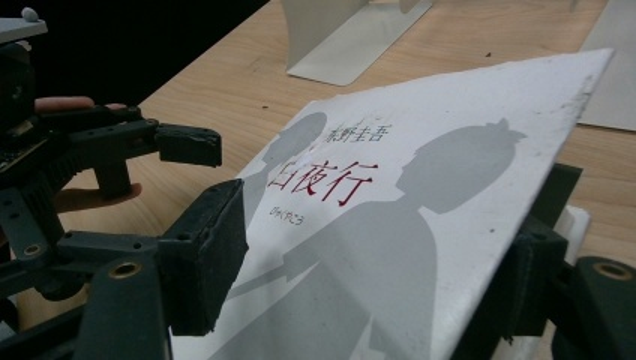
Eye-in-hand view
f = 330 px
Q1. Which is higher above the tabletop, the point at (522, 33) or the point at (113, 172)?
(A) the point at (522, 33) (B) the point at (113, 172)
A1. (B)

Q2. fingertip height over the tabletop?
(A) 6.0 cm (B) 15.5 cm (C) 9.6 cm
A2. (A)

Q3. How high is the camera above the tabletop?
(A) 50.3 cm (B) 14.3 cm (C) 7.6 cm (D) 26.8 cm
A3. (B)

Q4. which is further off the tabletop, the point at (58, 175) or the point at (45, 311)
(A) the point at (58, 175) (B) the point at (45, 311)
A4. (A)

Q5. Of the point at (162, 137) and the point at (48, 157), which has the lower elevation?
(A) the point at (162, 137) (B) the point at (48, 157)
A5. (A)

